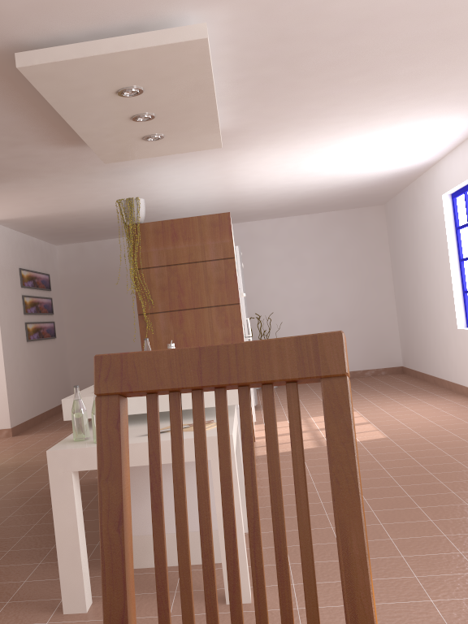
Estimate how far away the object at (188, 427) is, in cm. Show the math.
Edges: (159, 432), (216, 424)
Real size ≈ 24.0 cm
Apparent size = √((216 - 159)² + (432 - 424)²) = 58 px
Focal length ≈ 720 px
Distance from the camera = focal length × real size / apparent size = 720 × 24.0 / 58 = 297.9 cm
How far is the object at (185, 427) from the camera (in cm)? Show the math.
Edges: (143, 430), (216, 424)
Real size ≈ 30.6 cm
Apparent size = √((216 - 143)² + (430 - 424)²) = 73 px
Distance from the camera = focal length × real size / apparent size = 720 × 30.6 / 73 = 301.8 cm
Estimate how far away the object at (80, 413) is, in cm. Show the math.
Edges: (78, 385), (82, 441)
Real size ≈ 23.4 cm
Apparent size = √((82 - 78)² + (441 - 385)²) = 56 px
Distance from the camera = focal length × real size / apparent size = 720 × 23.4 / 56 = 300.9 cm
